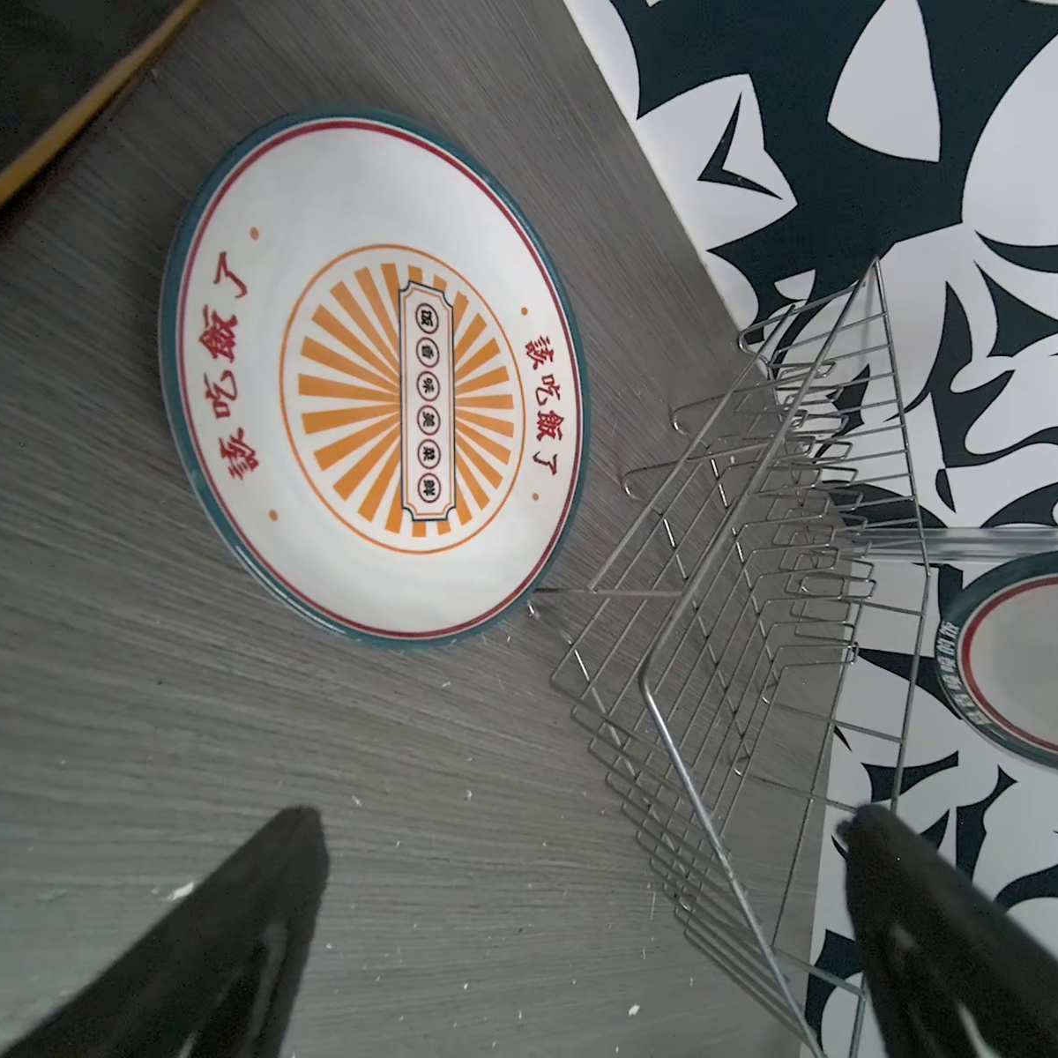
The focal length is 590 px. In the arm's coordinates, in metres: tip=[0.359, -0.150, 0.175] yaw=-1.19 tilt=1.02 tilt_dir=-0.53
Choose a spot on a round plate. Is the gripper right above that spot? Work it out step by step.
Round plate: at (376, 365)
Spot straight below the gripper: (179, 703)
Error right in the picture: about 0.064 m
Error up in the picture: about 0.120 m
Picture right, in the arm's axes = (cos(yaw), sin(yaw)) = (cos(-1.19), sin(-1.19)) = (0.372, -0.928)
Picture up, in the arm's axes = (-sin(yaw), cos(yaw)) = (0.928, 0.372)
Move = error right * picture right + error up * picture up = 0.064 * (0.372, -0.928) + 0.120 * (0.928, 0.372) = (0.135, -0.015) m
New position = tip + move = (0.359, -0.150) + (0.135, -0.015) = (0.494, -0.165) m
Length of the move = sqrt(0.135^2 + (-0.015)^2) = 0.136 m
Lined up (within 0.02 m)? 0.136 >= 0.02, so no
